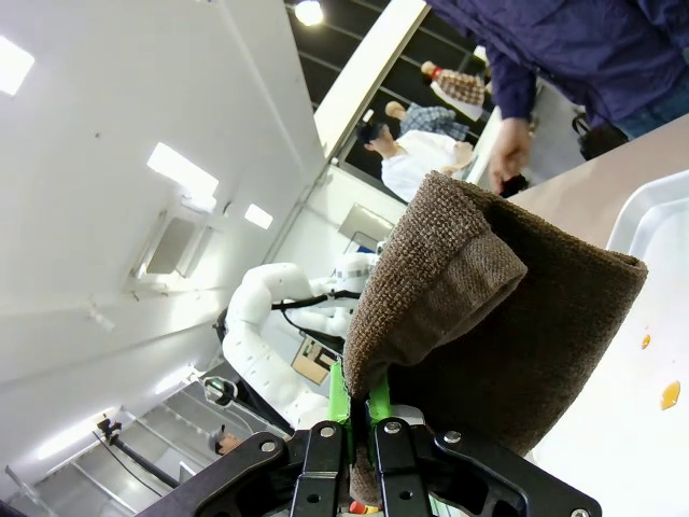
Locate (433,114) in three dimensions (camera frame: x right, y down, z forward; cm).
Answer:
(85.7, -146.2, 354.0)

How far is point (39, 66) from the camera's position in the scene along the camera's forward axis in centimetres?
111.9

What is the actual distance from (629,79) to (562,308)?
578 mm

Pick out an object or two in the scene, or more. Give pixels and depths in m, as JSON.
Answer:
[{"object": "brown cloth", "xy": [507, 322], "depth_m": 0.125}]

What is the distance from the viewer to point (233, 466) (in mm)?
86

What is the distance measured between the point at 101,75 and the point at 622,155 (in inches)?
80.79

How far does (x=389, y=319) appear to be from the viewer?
0.373 feet

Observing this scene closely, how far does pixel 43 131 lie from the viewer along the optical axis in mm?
1343

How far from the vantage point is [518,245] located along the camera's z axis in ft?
0.388

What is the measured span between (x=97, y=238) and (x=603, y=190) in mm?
2510

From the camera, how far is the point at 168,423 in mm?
3914

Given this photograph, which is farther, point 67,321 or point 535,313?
point 67,321

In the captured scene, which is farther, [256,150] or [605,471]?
[256,150]

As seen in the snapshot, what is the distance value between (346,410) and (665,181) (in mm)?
436

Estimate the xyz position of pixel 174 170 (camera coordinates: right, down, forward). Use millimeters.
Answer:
(-1209, -688, 2593)

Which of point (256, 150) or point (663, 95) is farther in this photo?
point (256, 150)

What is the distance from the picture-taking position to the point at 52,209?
64.15 inches

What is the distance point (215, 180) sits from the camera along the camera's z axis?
3.227 m
